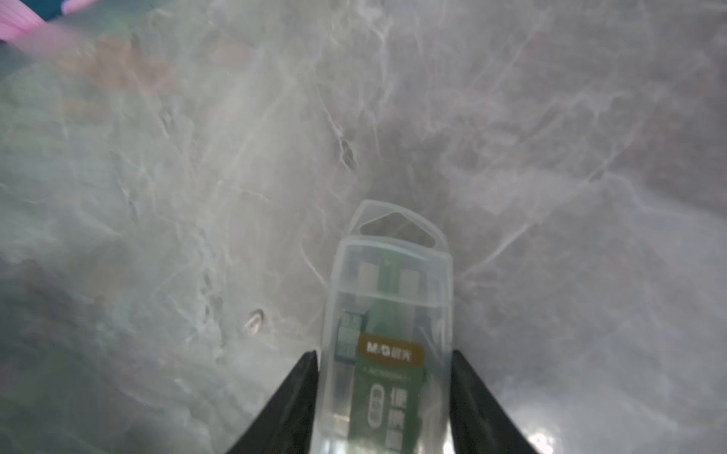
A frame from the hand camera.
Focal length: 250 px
The surface at (500, 75) is at a depth of 87 mm.
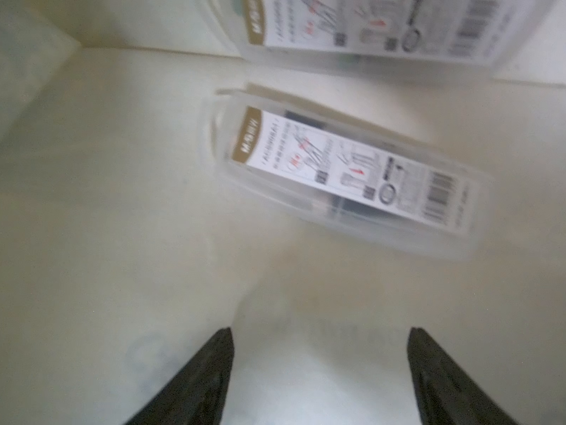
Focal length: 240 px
The surface at (194, 412) is at a depth of 76 mm.
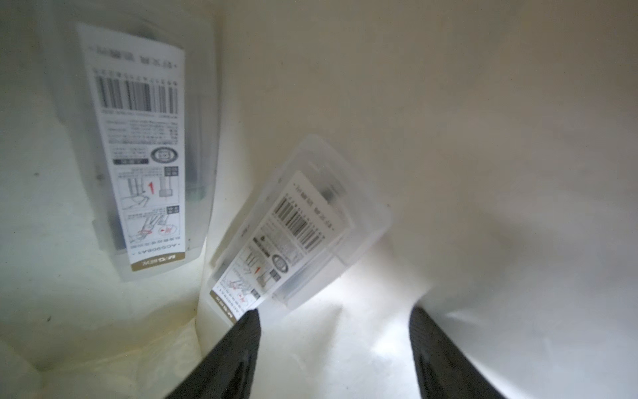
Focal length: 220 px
The surface at (127, 118) is at a depth of 85 mm.
